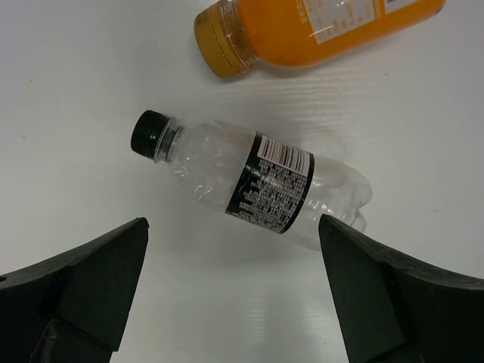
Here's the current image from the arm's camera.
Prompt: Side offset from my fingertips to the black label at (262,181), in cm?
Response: right 1.7 centimeters

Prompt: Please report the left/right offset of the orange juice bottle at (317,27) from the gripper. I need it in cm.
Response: right 4.1 centimeters

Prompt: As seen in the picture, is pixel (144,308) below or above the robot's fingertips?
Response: below

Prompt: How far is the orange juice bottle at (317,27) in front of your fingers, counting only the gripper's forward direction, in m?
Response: 0.069 meters

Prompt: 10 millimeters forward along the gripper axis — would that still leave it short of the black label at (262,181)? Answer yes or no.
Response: yes

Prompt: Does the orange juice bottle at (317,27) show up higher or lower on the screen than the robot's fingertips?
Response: higher

